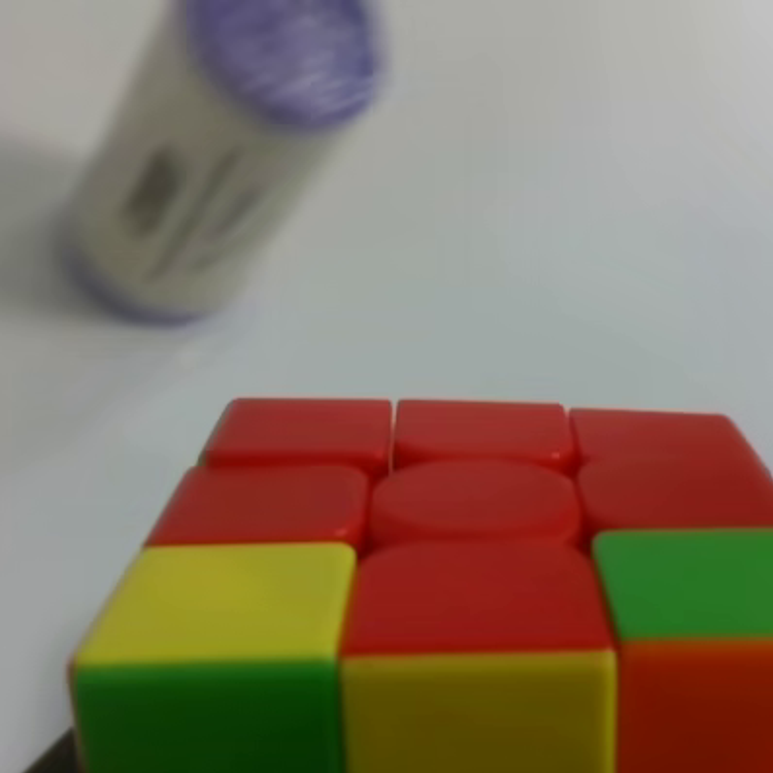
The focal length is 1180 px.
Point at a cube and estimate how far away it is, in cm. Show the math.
Location: (204, 669)
Edges: (76, 715), (338, 715)
Size in pixels = 338 - 76 = 262 px
Real size ≈ 1.7 cm
Depth = focal length · real size / size in pixels = 1180 · 1.7 / 262 = 7.7 cm
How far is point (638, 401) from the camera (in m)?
0.489
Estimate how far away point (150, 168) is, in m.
0.349
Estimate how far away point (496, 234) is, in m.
0.485
